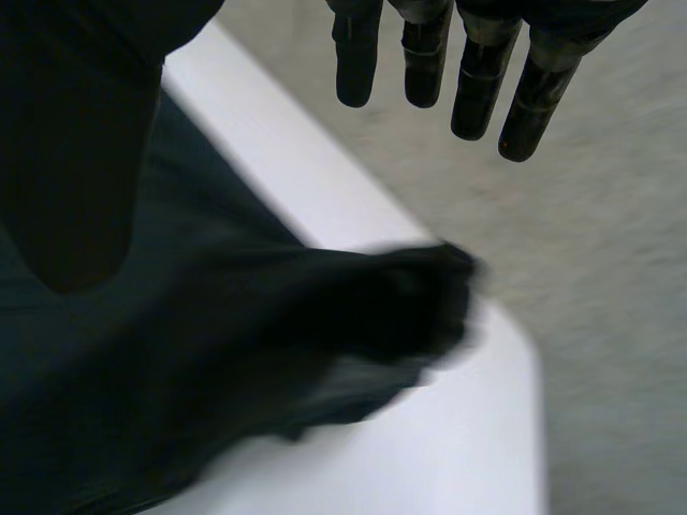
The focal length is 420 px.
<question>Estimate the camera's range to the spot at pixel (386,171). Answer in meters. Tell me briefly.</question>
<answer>Roughly 0.674 m.</answer>
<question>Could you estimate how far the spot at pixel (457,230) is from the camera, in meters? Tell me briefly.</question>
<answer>Looks like 0.664 m.</answer>
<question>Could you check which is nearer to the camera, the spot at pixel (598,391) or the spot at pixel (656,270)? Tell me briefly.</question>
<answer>Looks like the spot at pixel (656,270).</answer>
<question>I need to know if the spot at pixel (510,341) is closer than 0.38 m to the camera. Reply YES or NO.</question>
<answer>NO.</answer>
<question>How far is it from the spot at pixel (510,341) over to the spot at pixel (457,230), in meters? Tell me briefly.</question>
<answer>They're about 0.185 m apart.</answer>
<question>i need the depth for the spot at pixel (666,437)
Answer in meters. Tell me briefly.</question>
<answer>That's 0.655 m.</answer>
